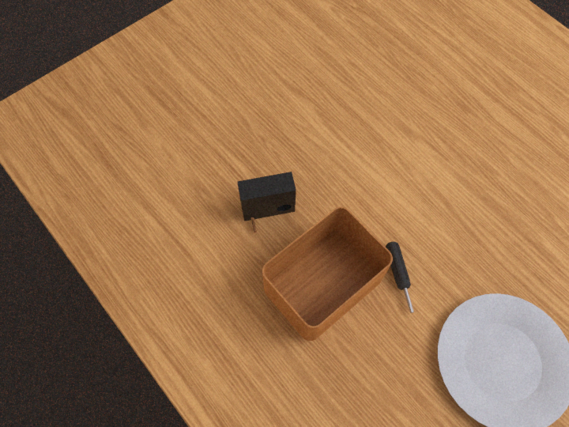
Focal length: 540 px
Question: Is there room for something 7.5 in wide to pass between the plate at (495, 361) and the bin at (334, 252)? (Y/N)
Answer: N

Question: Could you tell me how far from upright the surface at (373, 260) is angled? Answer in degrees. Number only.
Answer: 1

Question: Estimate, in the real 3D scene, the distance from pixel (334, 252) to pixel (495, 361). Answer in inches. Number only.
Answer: 10.7

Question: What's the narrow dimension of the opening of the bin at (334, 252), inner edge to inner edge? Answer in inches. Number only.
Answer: 4.2

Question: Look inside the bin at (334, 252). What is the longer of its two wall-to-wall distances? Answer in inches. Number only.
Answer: 5.8

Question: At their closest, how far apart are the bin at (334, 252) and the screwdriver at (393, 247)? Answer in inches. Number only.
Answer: 0.6

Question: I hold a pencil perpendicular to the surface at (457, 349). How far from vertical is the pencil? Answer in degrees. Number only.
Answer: 21

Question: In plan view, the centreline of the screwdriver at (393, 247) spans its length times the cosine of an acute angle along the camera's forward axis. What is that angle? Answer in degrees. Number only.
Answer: 12

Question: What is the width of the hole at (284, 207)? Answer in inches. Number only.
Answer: 0.9

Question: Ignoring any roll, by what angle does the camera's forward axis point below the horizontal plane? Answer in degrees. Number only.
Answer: 66

